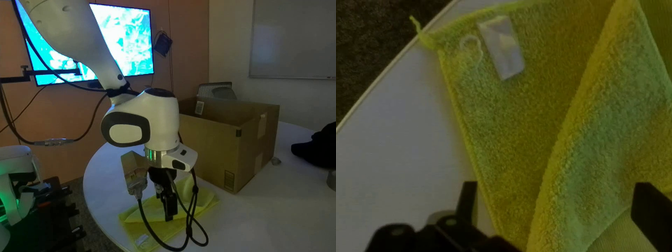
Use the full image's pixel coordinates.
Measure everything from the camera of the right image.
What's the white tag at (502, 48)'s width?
0.8 inches.
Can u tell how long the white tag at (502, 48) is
1.5 inches.
